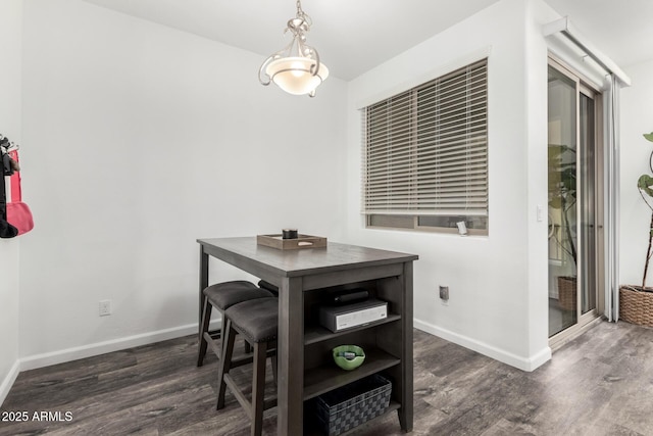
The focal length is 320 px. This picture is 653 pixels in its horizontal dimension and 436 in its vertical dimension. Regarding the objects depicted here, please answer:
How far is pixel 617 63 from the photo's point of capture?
3.37 m

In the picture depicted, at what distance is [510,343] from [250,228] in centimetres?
239

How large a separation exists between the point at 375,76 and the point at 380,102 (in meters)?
0.30

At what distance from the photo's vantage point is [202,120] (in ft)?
9.47

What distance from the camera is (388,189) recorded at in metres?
3.41

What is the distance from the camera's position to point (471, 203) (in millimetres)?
2584

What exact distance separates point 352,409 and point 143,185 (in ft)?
7.55

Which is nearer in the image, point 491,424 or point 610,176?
point 491,424

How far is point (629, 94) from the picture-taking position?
3.41m

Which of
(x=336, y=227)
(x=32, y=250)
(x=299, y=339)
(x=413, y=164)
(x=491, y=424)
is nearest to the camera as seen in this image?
(x=299, y=339)

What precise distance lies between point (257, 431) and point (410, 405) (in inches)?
30.0

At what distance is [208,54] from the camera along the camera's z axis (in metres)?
2.93

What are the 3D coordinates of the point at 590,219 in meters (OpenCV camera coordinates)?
(2.63, 0.01, 3.18)

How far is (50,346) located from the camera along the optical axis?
230 centimetres

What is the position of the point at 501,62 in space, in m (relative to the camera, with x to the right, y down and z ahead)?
(1.28, -1.14, 2.34)

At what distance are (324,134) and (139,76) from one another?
1.89m

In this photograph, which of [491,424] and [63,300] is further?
[63,300]

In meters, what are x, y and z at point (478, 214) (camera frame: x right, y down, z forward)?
(1.21, -0.02, 2.54)

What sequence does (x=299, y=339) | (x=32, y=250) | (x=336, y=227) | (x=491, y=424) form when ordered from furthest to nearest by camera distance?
(x=336, y=227) → (x=32, y=250) → (x=491, y=424) → (x=299, y=339)

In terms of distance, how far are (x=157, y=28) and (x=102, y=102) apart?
0.80m

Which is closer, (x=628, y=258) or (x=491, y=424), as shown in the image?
(x=491, y=424)

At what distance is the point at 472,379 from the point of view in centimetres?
211

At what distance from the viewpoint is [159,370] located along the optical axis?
7.28 feet
